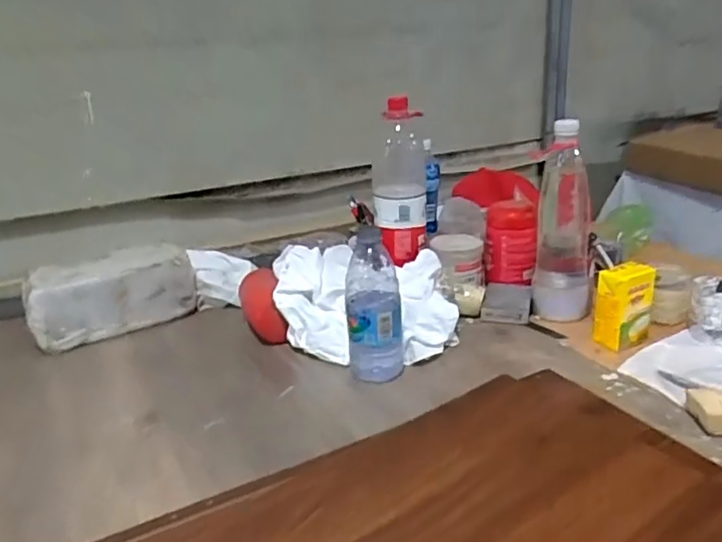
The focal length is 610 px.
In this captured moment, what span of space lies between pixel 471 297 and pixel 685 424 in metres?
0.335

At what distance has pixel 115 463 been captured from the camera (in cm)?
63.1

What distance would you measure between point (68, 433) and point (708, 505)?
643 millimetres

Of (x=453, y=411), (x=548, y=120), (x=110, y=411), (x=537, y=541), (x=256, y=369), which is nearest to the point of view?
(x=537, y=541)

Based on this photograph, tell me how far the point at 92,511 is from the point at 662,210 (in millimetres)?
1353

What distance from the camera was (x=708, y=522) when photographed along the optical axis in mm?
477

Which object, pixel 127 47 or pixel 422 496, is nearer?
pixel 422 496

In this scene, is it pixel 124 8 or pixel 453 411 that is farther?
pixel 124 8

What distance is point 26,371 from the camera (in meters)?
0.812

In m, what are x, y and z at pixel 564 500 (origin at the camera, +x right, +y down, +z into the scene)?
(0.167, 0.188, 0.500)

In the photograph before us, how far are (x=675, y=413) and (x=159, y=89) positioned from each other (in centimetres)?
100.9

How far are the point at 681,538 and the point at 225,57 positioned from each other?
0.986 m

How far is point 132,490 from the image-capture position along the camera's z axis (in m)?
0.588

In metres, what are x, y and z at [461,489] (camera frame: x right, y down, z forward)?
(0.086, 0.185, 0.517)

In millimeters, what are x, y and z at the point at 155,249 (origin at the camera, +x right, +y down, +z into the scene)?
(-311, -33, 925)

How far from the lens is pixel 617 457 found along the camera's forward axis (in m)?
0.549

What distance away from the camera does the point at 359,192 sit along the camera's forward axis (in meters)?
1.349

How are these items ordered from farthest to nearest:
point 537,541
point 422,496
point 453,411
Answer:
point 453,411, point 422,496, point 537,541

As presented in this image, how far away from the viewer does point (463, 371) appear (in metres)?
0.784

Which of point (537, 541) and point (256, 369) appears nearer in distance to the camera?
point (537, 541)

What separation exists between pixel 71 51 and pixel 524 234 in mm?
881

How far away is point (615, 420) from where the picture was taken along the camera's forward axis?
0.622 metres

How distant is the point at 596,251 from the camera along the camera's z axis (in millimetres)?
956
